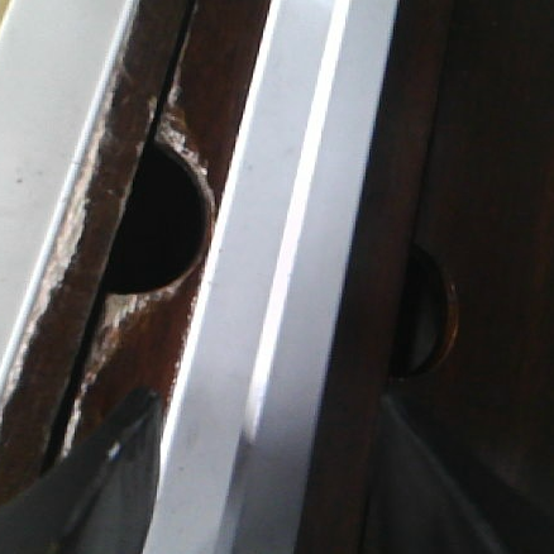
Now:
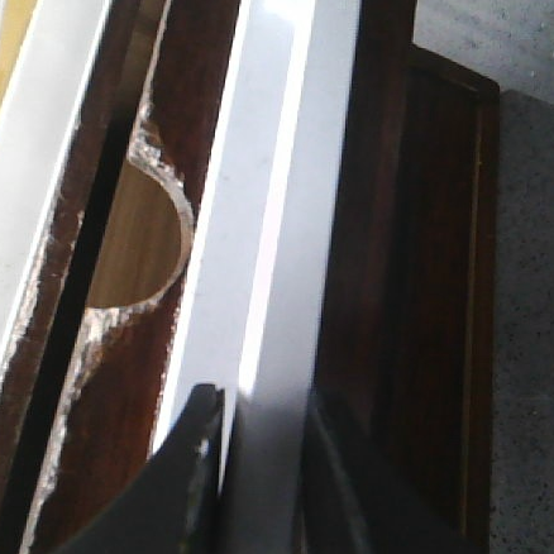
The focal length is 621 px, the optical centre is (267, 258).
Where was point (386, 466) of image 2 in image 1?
on the gripper
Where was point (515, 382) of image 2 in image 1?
out of view
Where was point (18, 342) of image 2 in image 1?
[52, 292]
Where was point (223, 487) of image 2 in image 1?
on the gripper
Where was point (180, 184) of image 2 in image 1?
moved
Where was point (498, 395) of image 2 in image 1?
out of view
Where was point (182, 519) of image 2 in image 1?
on the gripper
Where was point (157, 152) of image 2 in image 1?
moved
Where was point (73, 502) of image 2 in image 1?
out of view
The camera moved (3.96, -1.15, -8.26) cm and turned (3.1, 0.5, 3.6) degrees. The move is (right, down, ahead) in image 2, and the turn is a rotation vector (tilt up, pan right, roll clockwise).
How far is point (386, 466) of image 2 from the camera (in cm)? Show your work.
Same point in image 1: it moves with the camera, so can't triangulate
Depth ~ 8.7 cm
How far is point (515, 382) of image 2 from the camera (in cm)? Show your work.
Same point in image 1: out of view, so can't triangulate
Depth ~ 28.1 cm
